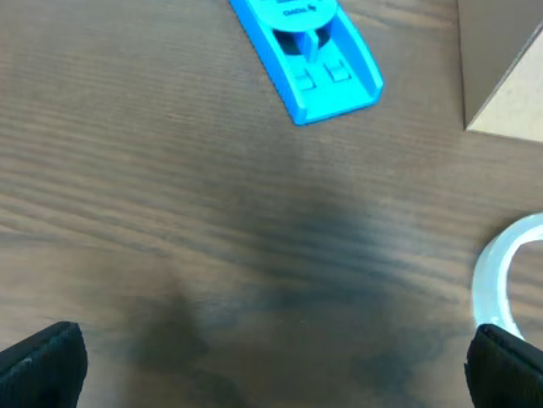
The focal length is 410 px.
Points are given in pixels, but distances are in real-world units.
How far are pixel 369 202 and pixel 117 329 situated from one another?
12.9 centimetres

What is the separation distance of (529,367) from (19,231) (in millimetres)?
199

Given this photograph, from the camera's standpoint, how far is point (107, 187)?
0.201m

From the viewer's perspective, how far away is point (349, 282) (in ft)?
0.610

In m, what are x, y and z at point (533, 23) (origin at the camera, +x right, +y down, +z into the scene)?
(0.114, -0.078, 0.176)

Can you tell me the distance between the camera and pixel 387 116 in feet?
0.763

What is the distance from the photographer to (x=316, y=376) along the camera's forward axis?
0.167m

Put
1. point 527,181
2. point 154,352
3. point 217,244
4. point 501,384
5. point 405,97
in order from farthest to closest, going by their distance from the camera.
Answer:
point 405,97
point 527,181
point 217,244
point 154,352
point 501,384

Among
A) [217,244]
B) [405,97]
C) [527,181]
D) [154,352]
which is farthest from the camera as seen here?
[405,97]

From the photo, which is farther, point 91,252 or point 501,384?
point 91,252

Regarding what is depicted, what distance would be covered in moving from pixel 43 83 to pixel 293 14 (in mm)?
146

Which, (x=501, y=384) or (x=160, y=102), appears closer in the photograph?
(x=501, y=384)

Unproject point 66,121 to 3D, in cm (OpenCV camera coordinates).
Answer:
(-10.9, -4.4, 21.8)

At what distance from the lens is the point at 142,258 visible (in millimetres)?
186

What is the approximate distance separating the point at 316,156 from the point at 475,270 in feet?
0.308

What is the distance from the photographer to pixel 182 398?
0.525ft

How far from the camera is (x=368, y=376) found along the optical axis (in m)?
0.168

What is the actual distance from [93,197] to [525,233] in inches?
8.01

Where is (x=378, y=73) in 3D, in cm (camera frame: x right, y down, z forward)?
(5.8, -7.1, 22.3)

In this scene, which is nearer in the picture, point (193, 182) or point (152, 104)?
point (193, 182)

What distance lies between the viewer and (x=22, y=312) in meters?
0.172

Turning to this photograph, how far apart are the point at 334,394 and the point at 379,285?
0.167 feet

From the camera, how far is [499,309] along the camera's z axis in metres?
0.170
